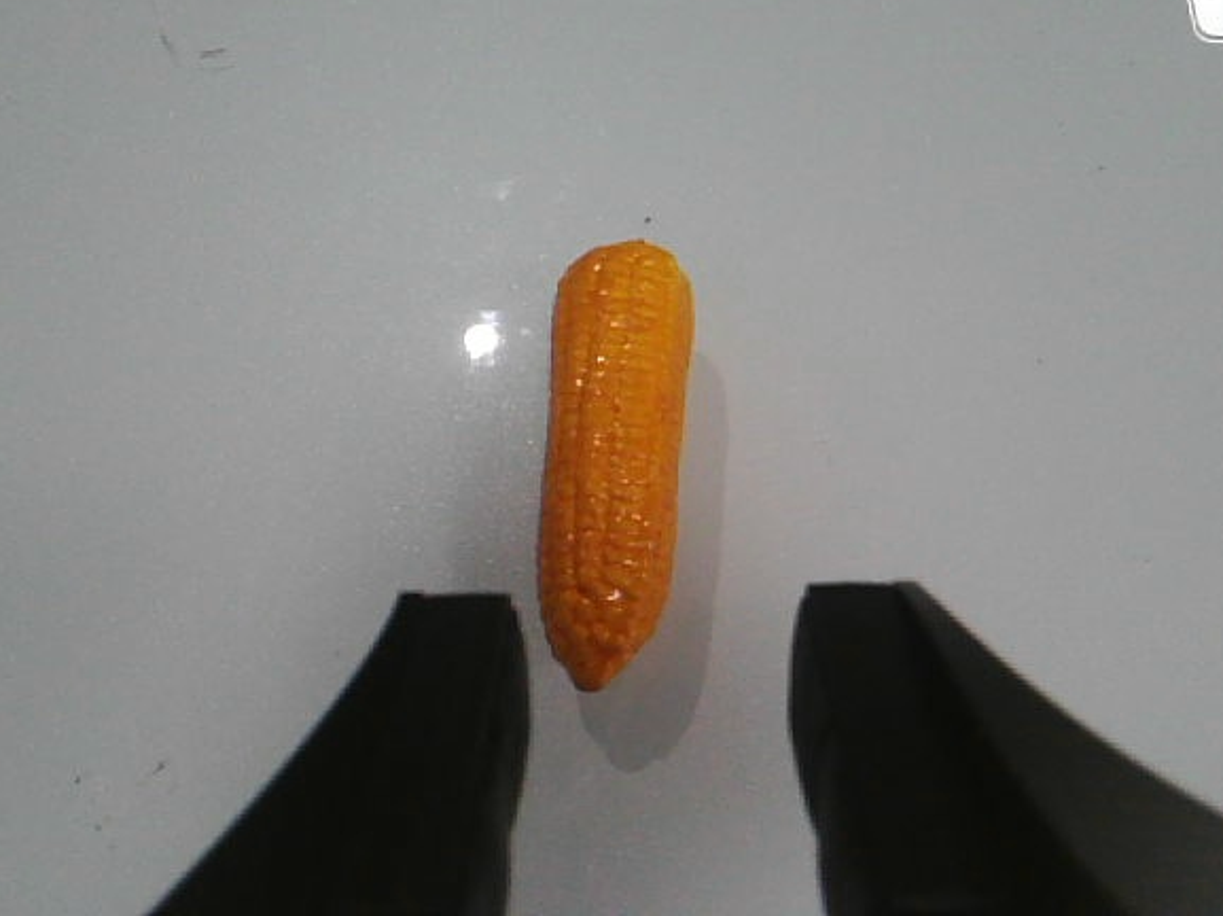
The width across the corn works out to 3.7 cm.
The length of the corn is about 13.3 cm.
